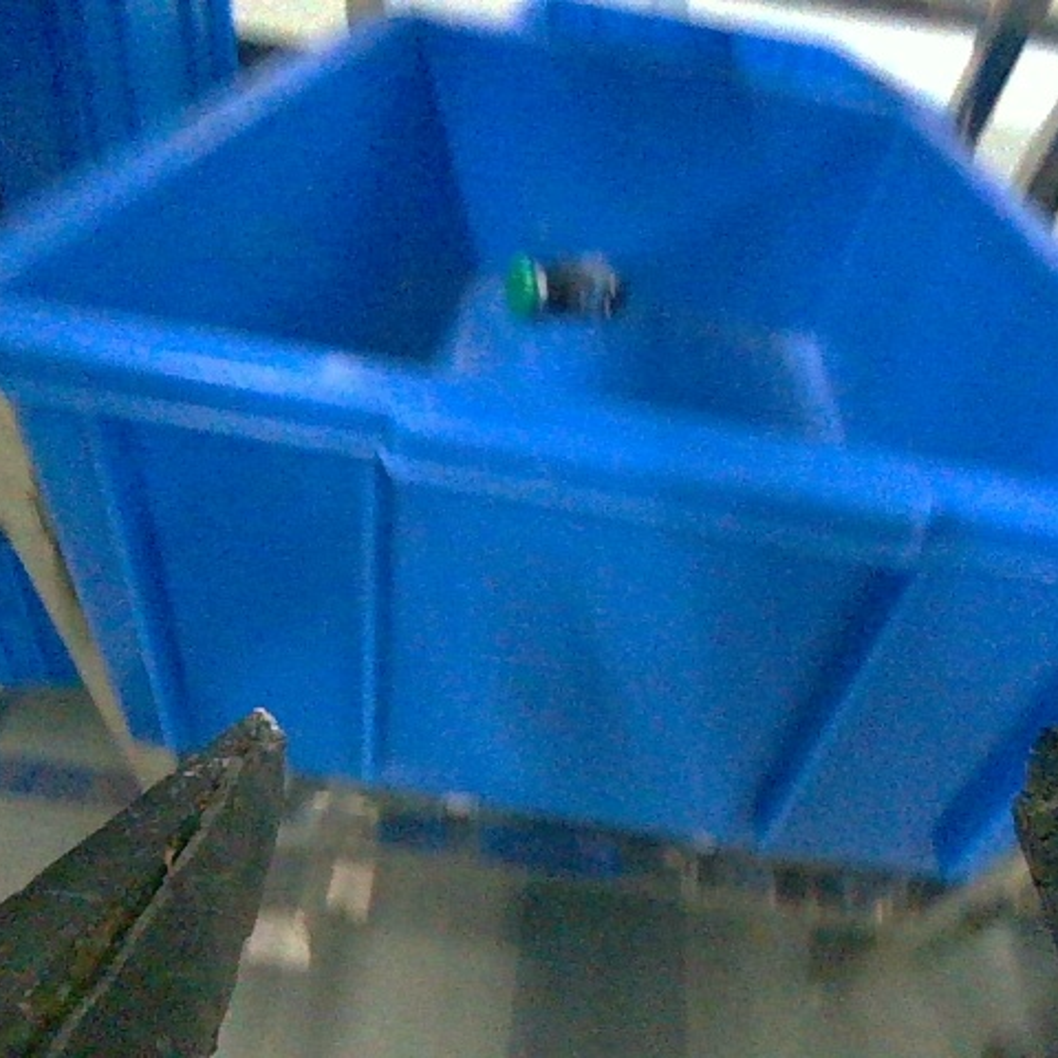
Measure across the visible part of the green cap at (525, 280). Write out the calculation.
Physical span ≈ 4.0 cm
Edge pixels: (525, 254), (525, 316)
Span in the image = 316 - 254 = 62 px
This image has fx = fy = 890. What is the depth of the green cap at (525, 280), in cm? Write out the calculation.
Distance = focal length × physical span / span in the image = 890 × 4.0 / 62 = 57.4 cm
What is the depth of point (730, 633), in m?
0.229
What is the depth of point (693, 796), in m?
0.282
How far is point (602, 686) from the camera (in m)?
0.251
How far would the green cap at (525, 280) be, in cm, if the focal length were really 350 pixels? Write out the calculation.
Distance = focal length × physical span / span in the image = 350 × 4.0 / 62 = 22.6 cm
